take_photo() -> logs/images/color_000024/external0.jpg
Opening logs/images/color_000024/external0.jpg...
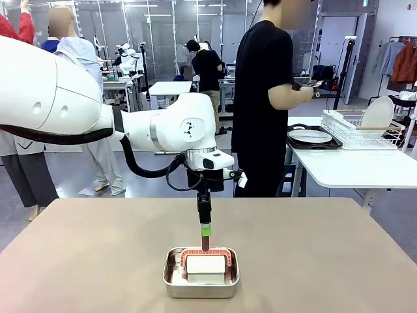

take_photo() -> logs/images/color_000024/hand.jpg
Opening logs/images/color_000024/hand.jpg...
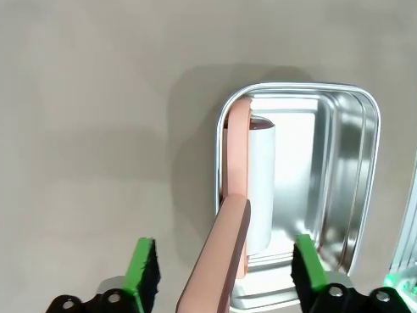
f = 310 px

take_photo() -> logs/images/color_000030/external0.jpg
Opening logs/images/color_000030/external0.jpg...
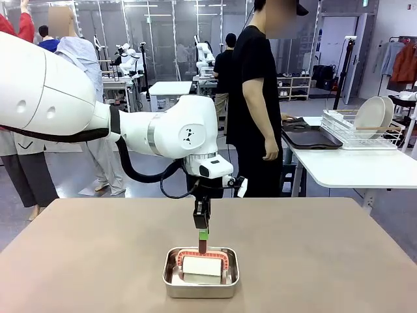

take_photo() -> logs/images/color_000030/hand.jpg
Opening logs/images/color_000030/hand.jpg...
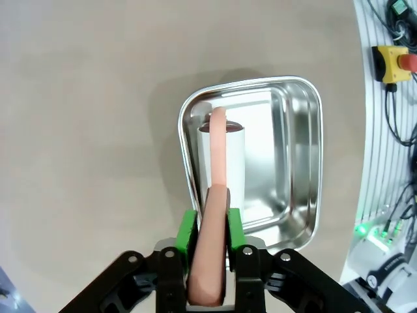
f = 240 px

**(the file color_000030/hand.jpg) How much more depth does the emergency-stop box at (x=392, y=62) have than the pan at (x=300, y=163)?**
Around 9.7 cm deeper.

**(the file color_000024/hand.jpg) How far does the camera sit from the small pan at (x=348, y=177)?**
24.9 cm from the camera.

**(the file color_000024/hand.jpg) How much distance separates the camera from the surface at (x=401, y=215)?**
About 31.5 cm from the camera.

